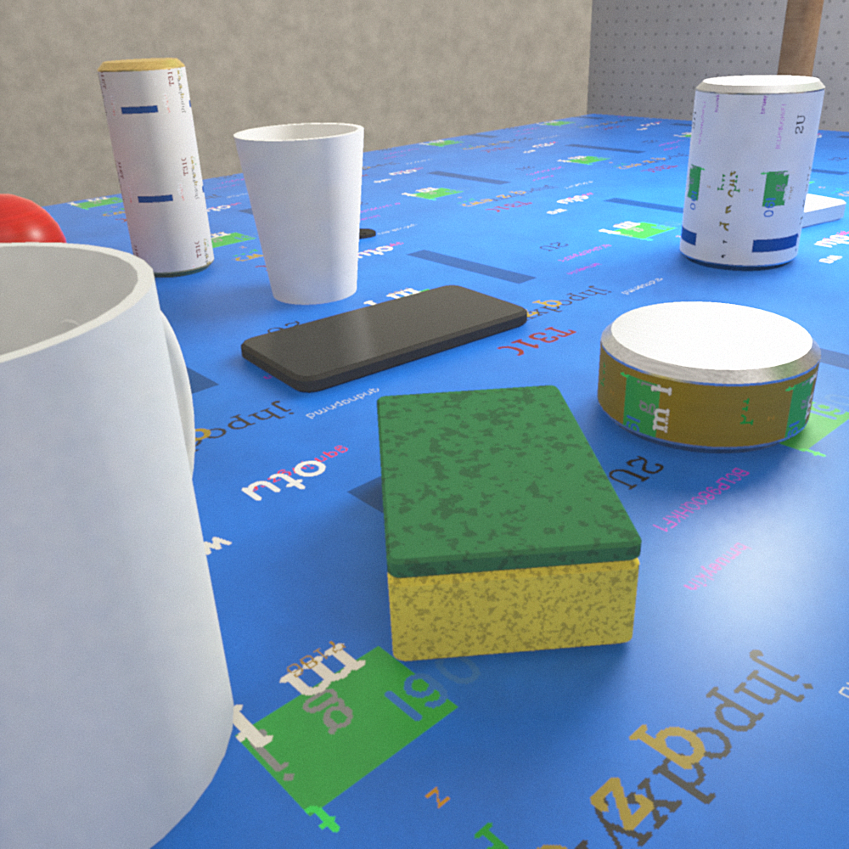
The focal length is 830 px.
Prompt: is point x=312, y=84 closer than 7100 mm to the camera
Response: Yes.

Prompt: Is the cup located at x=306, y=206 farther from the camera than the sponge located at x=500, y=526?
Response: Yes.

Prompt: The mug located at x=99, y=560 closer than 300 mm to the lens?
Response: Yes.

